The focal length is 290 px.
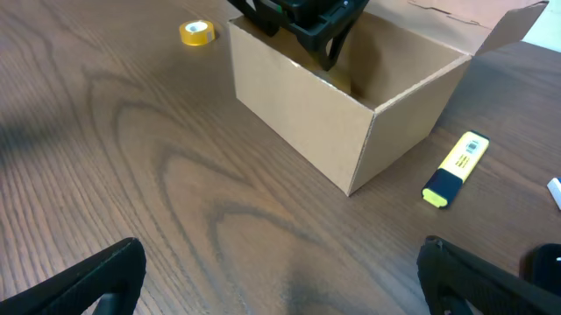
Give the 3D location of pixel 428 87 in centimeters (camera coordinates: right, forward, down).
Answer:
(12.0, 22.6, -5.5)

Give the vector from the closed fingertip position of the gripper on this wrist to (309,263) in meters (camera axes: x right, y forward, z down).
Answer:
(0.025, 0.127, 0.049)

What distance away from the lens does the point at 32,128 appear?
1.062ft

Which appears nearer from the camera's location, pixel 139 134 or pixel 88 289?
pixel 88 289

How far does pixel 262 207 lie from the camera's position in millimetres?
256

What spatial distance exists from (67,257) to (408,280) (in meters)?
0.267

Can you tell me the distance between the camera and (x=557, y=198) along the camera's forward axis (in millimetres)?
262

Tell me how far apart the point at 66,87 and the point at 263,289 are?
372 millimetres

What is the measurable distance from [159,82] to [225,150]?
0.538ft

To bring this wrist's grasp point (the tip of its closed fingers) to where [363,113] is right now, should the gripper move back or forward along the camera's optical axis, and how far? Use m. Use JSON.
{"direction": "forward", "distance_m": 0.106}

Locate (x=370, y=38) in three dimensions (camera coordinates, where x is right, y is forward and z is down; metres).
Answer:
(0.104, 0.319, -0.132)

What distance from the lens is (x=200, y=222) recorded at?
245 mm

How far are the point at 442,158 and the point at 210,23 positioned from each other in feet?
1.315

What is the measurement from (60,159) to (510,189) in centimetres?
45.2

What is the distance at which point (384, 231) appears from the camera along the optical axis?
0.792 ft

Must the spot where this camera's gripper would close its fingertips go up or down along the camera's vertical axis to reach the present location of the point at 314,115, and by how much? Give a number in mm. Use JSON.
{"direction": "up", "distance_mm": 71}

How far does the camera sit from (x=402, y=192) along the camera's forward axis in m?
0.269

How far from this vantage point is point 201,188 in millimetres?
270

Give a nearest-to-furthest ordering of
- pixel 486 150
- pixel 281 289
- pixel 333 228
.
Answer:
pixel 281 289
pixel 333 228
pixel 486 150

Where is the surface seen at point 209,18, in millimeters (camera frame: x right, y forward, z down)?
(-128, 528, -257)

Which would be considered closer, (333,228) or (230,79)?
(333,228)

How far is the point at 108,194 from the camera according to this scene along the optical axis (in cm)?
26.4

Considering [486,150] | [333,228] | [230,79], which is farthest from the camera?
[230,79]

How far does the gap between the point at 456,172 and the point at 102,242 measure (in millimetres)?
319

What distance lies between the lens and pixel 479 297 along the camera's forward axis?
0.215ft

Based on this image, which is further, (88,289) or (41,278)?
(41,278)

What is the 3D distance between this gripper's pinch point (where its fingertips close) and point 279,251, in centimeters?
14.1
